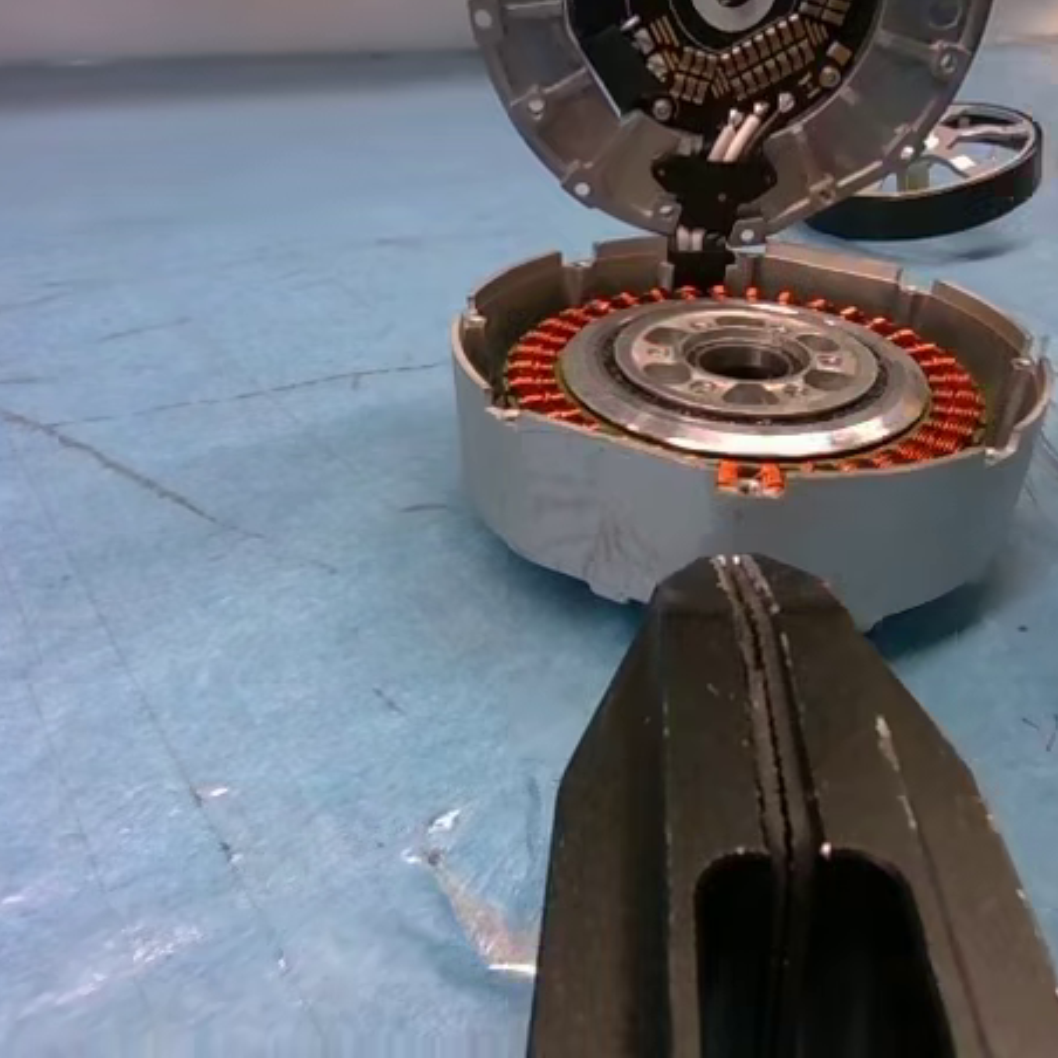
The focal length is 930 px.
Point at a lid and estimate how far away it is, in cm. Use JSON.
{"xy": [712, 85], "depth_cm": 17.6}
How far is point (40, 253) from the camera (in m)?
0.257
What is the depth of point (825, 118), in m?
0.181
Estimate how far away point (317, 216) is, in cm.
29.5
